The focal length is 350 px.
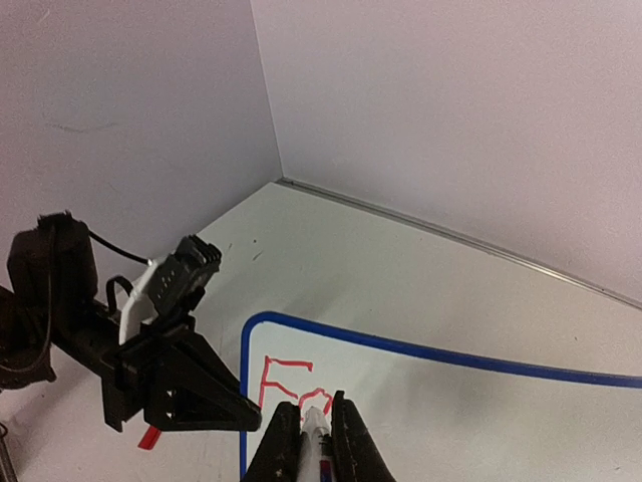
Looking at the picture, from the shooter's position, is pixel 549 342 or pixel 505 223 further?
pixel 505 223

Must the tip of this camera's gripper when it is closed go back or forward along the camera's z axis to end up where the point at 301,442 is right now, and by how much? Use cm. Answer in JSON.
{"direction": "back", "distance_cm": 1.7}

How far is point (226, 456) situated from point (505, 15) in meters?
0.600

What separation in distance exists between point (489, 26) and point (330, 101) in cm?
31.3

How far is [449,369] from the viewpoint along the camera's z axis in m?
0.166

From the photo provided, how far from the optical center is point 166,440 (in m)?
0.328

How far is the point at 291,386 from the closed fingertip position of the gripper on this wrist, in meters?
0.118

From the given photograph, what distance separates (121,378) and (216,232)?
457 mm

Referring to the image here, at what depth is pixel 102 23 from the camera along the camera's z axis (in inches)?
14.62

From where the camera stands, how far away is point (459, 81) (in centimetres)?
41.6

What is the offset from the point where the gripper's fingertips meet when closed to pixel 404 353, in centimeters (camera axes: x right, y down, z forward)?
(4.7, 0.9, 8.1)

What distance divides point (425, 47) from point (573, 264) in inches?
15.58

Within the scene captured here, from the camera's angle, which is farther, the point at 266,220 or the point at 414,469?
the point at 266,220

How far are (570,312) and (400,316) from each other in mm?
247

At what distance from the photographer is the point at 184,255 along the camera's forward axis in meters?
0.205

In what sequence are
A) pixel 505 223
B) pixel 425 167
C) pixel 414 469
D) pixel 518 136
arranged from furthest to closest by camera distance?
1. pixel 425 167
2. pixel 505 223
3. pixel 518 136
4. pixel 414 469

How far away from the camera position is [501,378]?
0.514 feet

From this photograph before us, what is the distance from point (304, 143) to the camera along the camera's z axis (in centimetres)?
68.9

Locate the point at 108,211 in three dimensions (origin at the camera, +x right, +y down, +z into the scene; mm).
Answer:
(-334, -51, 496)

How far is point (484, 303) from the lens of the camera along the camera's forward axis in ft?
1.392

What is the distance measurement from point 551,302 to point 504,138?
24.0cm

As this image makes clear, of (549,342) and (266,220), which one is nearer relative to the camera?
(549,342)

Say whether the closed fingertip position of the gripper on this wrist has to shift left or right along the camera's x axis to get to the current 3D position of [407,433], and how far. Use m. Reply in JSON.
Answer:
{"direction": "right", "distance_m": 0.053}

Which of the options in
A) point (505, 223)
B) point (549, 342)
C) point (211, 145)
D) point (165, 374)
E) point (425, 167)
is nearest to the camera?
point (165, 374)

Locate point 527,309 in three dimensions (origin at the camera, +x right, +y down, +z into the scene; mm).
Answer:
(288, 91, 401)

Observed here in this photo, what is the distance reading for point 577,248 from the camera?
0.420 m

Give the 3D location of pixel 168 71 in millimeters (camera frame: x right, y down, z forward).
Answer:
(-240, -282, 491)
